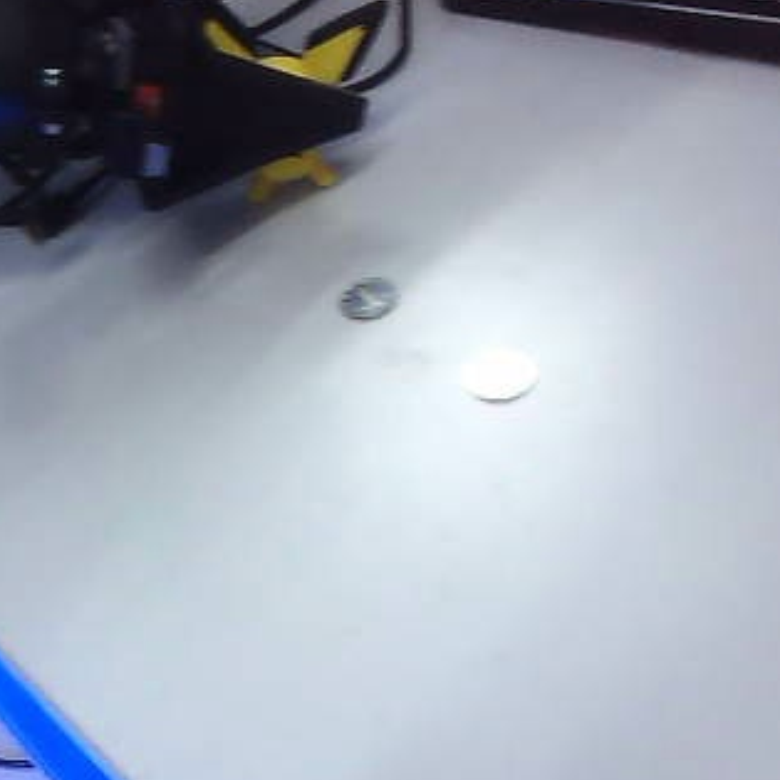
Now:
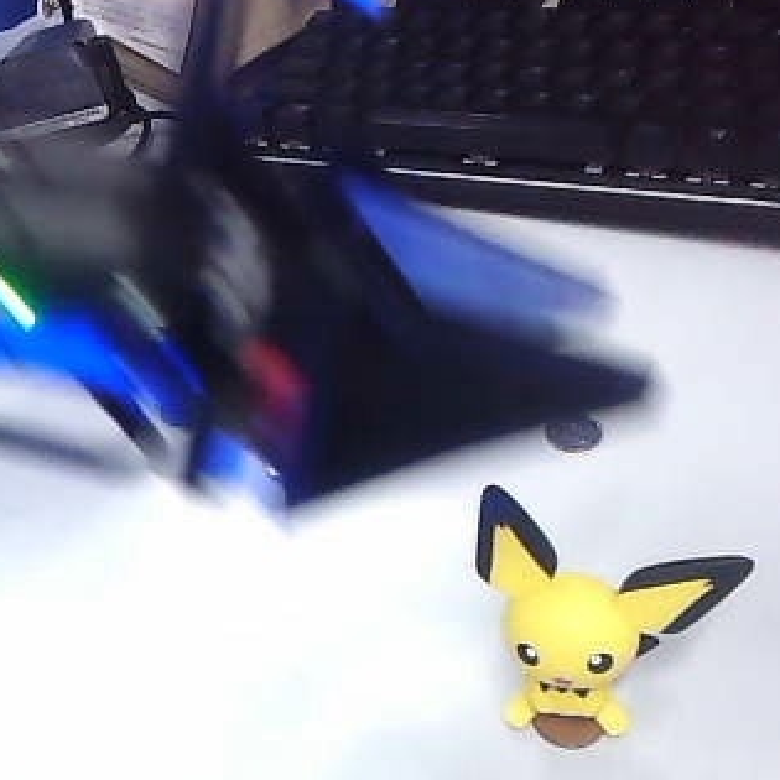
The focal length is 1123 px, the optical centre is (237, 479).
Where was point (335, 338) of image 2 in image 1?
moved
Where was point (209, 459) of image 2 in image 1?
moved
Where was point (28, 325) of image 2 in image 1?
moved
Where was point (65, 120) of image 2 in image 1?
out of view
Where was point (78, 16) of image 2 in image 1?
out of view
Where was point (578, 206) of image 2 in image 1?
out of view
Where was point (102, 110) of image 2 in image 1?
out of view
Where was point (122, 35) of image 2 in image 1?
out of view
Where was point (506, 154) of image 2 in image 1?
out of view
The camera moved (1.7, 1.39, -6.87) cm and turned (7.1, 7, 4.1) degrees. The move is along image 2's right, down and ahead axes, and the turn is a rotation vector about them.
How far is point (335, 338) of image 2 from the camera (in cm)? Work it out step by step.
Match in image 1: it moved, so can't triangulate
Depth ~ 20.4 cm
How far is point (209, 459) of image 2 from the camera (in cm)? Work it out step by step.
Match in image 1: it moved, so can't triangulate
Depth ~ 19.5 cm
